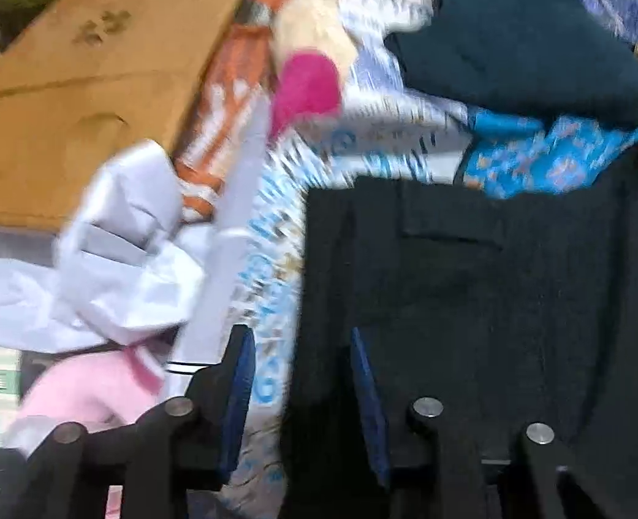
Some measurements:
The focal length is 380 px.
For my depth test, please say which of the flat cardboard box at (x=94, y=84) and point (x=209, y=16) is the farther object.
Answer:
That's point (x=209, y=16).
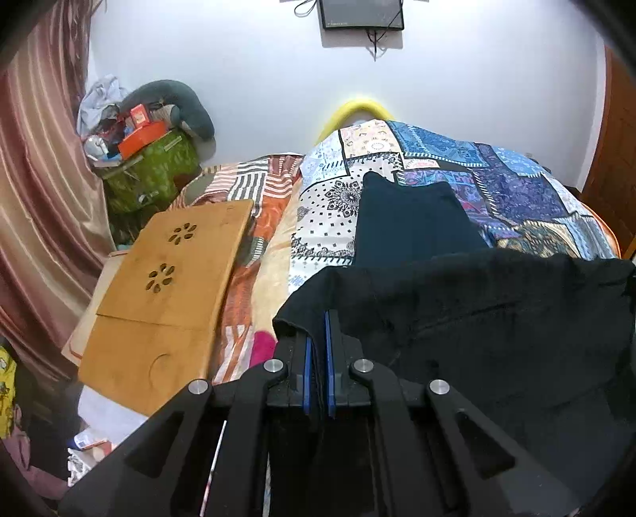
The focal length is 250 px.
For my depth test, please say which of the pants at (x=457, y=318) and point (x=307, y=266) is the farther object.
Answer:
That's point (x=307, y=266).
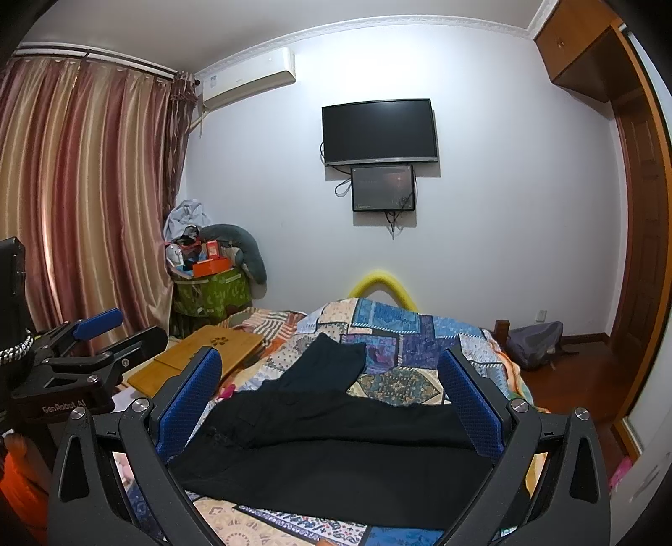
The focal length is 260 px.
For my depth test, please say which of the bamboo tray at (x=234, y=344) and point (x=414, y=493) is the farther object.
Answer:
That's the bamboo tray at (x=234, y=344).
